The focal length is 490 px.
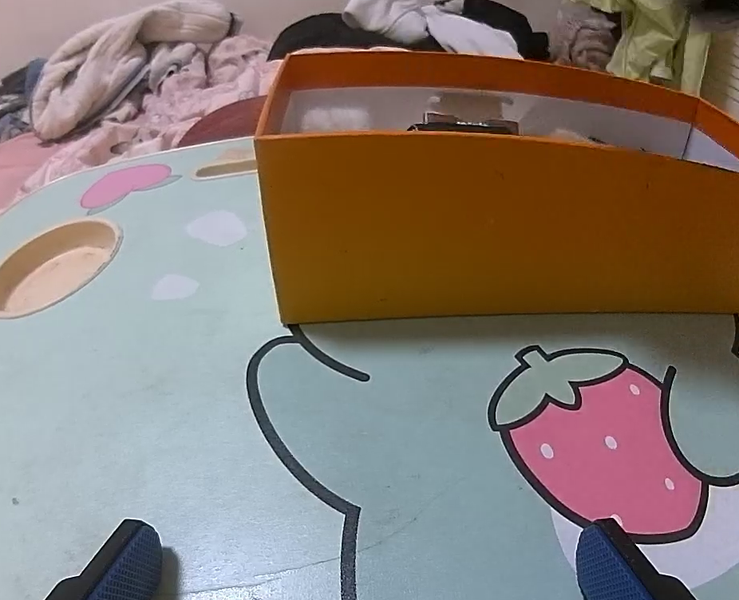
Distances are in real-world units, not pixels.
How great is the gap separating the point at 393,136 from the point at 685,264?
0.117 m

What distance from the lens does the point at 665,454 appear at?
12.4 cm

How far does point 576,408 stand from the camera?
13.8 cm

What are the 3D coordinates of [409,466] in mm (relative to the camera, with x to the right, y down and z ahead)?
(11, 43, 123)

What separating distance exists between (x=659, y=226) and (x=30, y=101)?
1.259 m

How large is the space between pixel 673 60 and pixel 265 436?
1.100 meters

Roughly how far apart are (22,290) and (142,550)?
0.176 m

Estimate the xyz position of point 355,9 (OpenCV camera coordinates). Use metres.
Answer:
(-0.030, -0.644, 0.944)

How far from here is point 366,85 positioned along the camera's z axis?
0.768 feet

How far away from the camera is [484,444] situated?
128mm

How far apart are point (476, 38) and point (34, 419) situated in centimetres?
110.8

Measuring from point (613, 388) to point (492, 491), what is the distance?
5.9 centimetres

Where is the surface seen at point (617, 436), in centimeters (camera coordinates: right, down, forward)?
(7.5, 3.8, 13.0)

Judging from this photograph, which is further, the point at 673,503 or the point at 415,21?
the point at 415,21

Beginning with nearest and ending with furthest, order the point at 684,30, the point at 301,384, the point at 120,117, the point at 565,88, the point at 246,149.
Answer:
the point at 301,384 < the point at 565,88 < the point at 246,149 < the point at 684,30 < the point at 120,117

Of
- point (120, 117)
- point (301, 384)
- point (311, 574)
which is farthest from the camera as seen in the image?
point (120, 117)

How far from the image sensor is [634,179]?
5.24 inches

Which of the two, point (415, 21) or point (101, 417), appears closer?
point (101, 417)

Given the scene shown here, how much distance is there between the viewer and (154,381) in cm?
14.5

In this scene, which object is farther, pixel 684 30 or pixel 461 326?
pixel 684 30

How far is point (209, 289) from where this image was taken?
0.598 feet

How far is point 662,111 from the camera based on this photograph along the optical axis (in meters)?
0.238

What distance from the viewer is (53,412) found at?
0.135m
